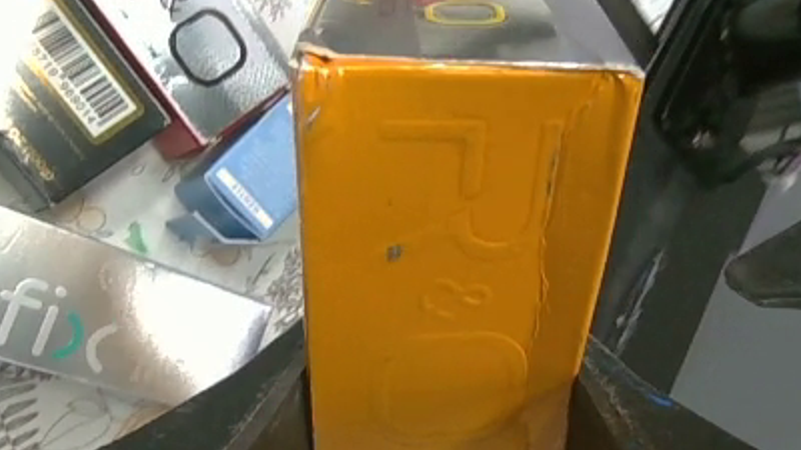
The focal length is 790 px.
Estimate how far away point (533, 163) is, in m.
0.094
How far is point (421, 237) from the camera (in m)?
0.098
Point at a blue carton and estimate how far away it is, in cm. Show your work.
Pixel: (239, 195)
Edges: (217, 149), (283, 221)
Span in the image = √((283 - 217)² + (221 - 149)²) = 98 px
Real span ≈ 3.5 cm
Distance = focal length × real span / span in the image = 790 × 3.5 / 98 = 28.2 cm
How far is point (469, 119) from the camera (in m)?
0.090
